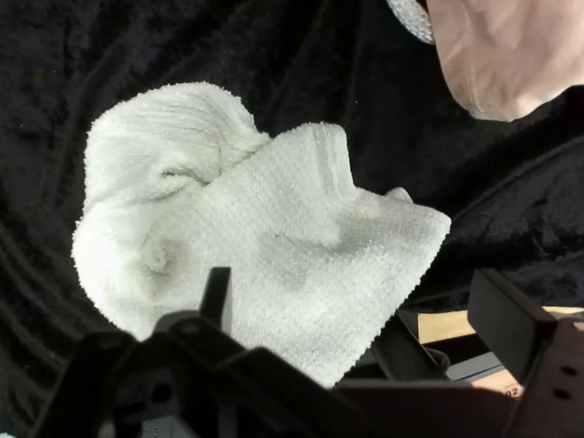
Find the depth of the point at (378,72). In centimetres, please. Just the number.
28.3
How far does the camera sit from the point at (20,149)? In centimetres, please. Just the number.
25.6
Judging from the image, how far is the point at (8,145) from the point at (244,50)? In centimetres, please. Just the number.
15.0
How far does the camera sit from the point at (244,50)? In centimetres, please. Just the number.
26.5
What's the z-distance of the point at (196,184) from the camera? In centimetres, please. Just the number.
25.5
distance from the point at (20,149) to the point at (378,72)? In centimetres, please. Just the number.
22.1
